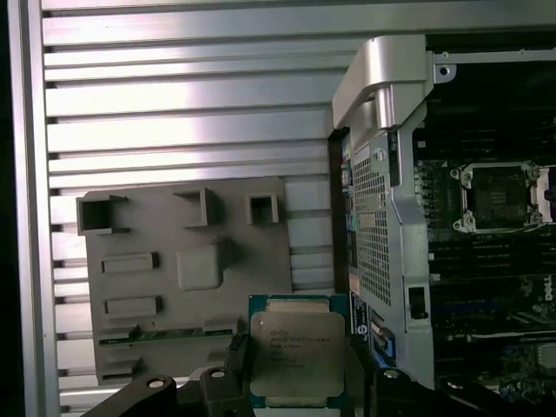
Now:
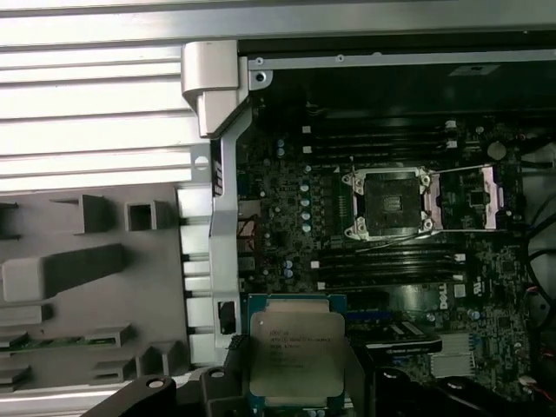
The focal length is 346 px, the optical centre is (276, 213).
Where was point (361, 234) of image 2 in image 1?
[469, 227]
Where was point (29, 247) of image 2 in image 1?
[139, 240]
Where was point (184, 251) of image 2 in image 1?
[291, 244]
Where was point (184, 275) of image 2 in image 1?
[291, 268]
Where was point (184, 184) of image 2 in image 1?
[291, 178]
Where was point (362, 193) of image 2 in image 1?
[470, 187]
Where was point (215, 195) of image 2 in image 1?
[392, 186]
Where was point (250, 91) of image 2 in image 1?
[434, 84]
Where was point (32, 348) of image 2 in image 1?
[149, 340]
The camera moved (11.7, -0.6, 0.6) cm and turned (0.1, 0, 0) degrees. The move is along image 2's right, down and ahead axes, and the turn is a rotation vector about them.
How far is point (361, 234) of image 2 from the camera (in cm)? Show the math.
Match in image 1: (469, 227)
Lens distortion: small
Corrected for the turn = (469, 227) rotated by (-0.1, 0, 0) degrees = (469, 228)
Parallax in x = 469 - 361 = 108 px
Pixels from centre = 469 - 276 = 193 px
Depth = (focal length × move right - pixels from centre × move ahead) / parallax = (346 × 11.7 - 193 × 0.6) / 108 = (4048.2 - 115.8) / 108 = 3932.4 / 108 = 36.4 cm
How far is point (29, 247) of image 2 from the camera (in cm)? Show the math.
Match in image 1: (139, 240)
Lens distortion: small
Corrected for the turn = (139, 240) rotated by (-0.1, 0, 0) degrees = (139, 241)
Parallax in x = 139 - 29 = 110 px
Pixels from centre = 139 - 276 = -137 px
Depth = (focal length × move right - pixels from centre × move ahead) / parallax = (346 × 11.7 - (-137) × 0.6) / 110 = (4048.2 - (-82.2)) / 110 = 4130.4 / 110 = 37.5 cm
